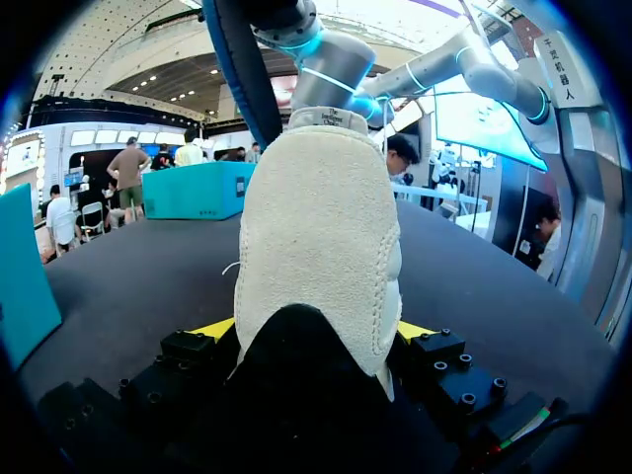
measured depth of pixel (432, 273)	23.7 cm
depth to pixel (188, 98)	493.7 cm
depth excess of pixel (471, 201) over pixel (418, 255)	162.8 cm
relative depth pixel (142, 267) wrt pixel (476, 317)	6.8 cm
